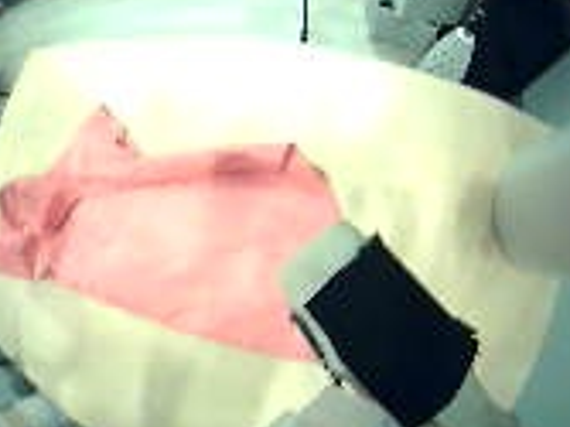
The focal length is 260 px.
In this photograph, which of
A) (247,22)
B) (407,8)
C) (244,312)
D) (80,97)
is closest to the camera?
(244,312)

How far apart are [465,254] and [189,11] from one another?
1.741 metres

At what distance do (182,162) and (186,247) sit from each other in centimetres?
10.7

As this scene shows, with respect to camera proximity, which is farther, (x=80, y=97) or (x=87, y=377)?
(x=80, y=97)

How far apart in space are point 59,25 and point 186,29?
145.2cm

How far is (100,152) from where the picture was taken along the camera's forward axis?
0.323m

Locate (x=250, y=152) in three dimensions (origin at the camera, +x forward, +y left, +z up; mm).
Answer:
(281, 37, 69)

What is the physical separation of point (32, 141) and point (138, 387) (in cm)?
53.5

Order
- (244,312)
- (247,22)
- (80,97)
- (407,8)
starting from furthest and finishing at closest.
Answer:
(247,22) > (407,8) > (80,97) > (244,312)

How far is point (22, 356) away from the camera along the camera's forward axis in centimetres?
33.0

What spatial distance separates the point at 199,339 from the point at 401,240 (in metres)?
0.289

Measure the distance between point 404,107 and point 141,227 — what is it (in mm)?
387

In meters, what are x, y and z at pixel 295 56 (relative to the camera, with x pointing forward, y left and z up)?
(0.340, -0.022, 0.228)

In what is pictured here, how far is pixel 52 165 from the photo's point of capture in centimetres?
35.5

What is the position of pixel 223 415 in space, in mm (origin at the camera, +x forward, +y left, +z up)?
(308, 74, -291)

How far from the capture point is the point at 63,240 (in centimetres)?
29.4

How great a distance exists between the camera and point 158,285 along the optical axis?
0.297 m

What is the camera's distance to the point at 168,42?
35.9 cm

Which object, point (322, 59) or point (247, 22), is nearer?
point (322, 59)

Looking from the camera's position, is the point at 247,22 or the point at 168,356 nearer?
the point at 168,356

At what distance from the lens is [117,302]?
288 millimetres

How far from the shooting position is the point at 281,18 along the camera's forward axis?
1156 millimetres

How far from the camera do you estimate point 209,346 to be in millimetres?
318
